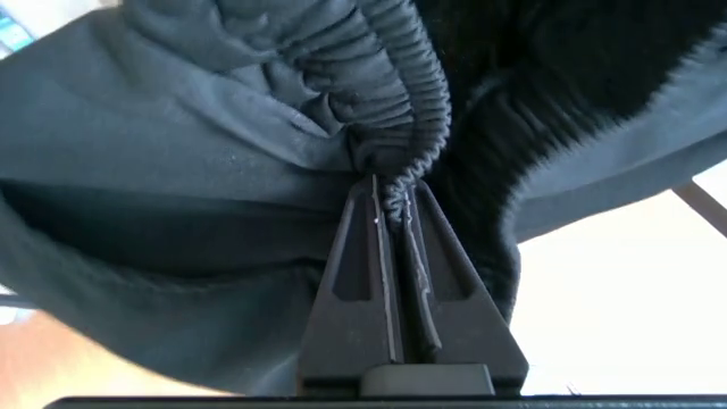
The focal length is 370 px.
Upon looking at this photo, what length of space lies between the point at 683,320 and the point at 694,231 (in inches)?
13.27

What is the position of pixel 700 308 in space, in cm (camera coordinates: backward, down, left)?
(-118.7, 33.0, -110.4)

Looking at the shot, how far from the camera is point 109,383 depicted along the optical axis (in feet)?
3.488

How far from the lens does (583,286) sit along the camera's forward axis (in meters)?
1.208

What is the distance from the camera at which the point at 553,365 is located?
110.7 centimetres

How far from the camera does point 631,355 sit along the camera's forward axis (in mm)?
1125

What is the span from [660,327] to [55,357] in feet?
6.052

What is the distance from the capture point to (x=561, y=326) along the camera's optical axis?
1.156m

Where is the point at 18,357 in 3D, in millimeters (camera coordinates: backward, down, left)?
(-1084, 441, 987)

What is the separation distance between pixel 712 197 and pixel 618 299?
500mm

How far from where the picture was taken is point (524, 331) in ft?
3.741

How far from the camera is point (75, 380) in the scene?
106.3 cm

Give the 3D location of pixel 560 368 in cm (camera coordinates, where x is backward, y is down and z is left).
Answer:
(-110.3, 48.8, -60.7)

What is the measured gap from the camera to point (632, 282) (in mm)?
1217

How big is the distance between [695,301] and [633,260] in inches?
8.35

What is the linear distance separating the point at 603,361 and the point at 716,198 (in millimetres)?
701

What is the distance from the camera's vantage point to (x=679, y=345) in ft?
3.741

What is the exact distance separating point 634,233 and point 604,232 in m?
0.107
